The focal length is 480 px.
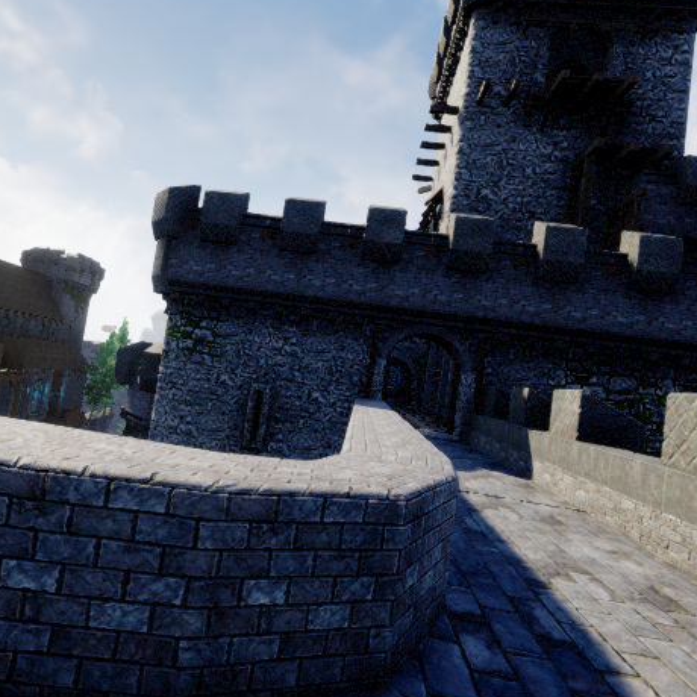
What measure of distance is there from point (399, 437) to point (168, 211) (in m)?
15.1

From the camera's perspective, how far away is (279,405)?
17.7 m

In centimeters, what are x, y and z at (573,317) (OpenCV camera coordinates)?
(759, -107, 1726)

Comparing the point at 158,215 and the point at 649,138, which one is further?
the point at 649,138

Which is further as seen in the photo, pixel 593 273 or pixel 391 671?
pixel 593 273

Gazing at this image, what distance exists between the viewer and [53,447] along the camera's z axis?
7.90ft

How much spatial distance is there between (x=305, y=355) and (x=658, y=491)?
12.7 metres

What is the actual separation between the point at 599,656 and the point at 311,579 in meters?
2.27

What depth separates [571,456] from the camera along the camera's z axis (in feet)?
29.8

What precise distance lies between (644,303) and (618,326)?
1.15 meters

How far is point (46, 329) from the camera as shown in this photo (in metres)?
57.0

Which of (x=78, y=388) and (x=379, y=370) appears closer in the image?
(x=379, y=370)

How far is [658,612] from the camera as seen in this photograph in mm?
4404

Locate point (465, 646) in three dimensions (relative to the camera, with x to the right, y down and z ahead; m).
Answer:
(0.74, 1.92, 3.23)

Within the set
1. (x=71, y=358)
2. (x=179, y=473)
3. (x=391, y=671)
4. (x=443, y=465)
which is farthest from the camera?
(x=71, y=358)

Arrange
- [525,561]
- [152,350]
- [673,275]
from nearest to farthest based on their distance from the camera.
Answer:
[525,561] < [673,275] < [152,350]

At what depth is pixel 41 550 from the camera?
2065 mm

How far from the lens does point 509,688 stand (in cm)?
283

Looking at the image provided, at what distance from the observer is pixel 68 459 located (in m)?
2.21

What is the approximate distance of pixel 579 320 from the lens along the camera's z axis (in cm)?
1724

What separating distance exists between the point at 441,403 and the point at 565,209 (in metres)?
11.1

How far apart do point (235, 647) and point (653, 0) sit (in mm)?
30103

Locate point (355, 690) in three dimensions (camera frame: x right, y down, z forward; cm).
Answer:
(2, 175, 252)
